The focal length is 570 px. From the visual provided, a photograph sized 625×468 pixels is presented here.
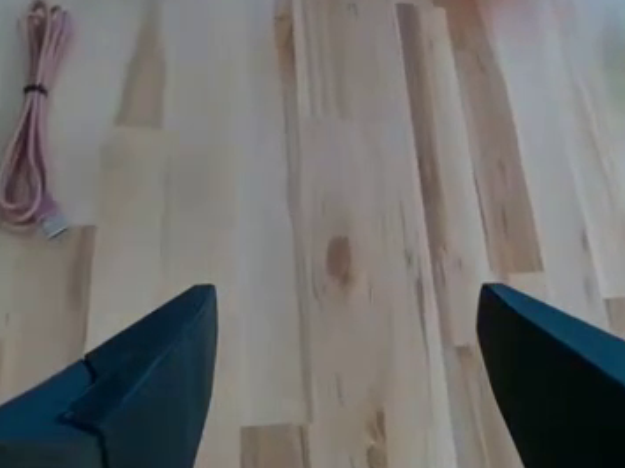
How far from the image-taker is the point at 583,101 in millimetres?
480

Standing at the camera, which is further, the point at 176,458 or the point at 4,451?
the point at 176,458

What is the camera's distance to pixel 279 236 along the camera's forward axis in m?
0.379

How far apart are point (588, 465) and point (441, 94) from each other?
404 millimetres

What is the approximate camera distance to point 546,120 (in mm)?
465

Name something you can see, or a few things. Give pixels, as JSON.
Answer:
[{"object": "USB cable", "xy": [32, 120]}]

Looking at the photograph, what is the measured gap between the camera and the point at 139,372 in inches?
2.76

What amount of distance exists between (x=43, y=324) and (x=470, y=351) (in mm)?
270

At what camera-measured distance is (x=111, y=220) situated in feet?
1.170

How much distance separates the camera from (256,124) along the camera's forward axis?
40.2cm

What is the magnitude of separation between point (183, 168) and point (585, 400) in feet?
1.096

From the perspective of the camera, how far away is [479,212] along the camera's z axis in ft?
1.383

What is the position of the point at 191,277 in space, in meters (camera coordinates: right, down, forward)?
(-0.076, 0.027, 0.358)

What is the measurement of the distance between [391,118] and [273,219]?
0.409ft

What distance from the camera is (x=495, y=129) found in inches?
17.68

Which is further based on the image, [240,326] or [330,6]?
[330,6]

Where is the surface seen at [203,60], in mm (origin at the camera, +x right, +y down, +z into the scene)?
(-79, -126, 408)

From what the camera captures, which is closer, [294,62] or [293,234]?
[293,234]
